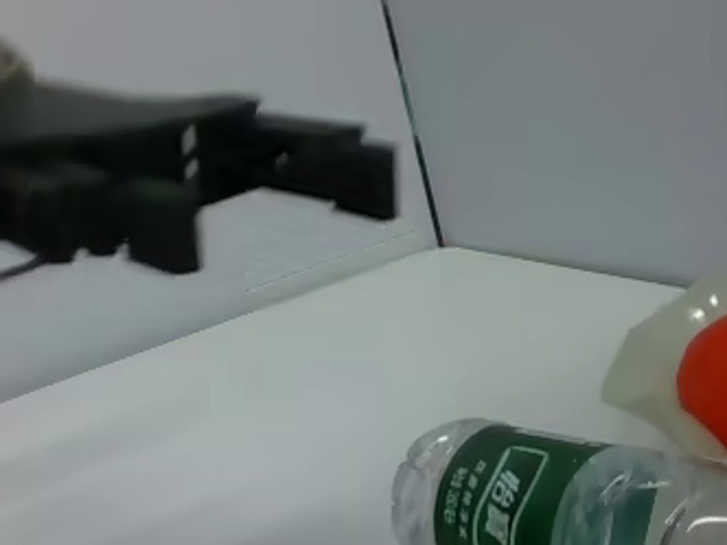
At which pixel can you see a bottle, and how far away, in centimeters? It may not be in the frame, in which case answer "null".
[627, 541], 40 cm
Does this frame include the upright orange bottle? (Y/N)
N
The spot at [355, 522] is how far from the spot at [235, 226]? Report lengths in centimeters.
They're about 41 cm apart.
